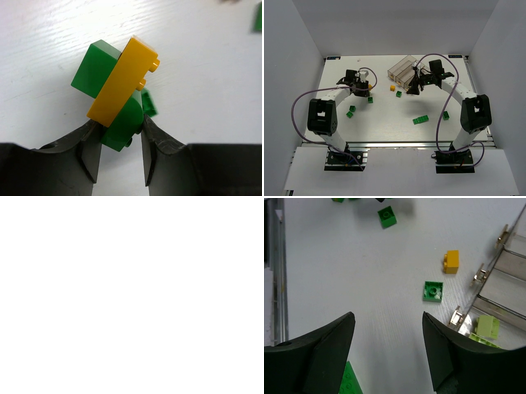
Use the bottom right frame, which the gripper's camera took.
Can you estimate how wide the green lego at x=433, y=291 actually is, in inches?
1.3 inches

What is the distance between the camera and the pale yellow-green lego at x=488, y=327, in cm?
23.1 centimetres

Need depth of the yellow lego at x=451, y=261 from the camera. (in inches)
10.7 inches

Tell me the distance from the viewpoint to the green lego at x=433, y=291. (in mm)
287 millimetres

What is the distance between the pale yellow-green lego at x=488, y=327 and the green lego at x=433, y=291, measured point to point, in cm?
10.2 centimetres

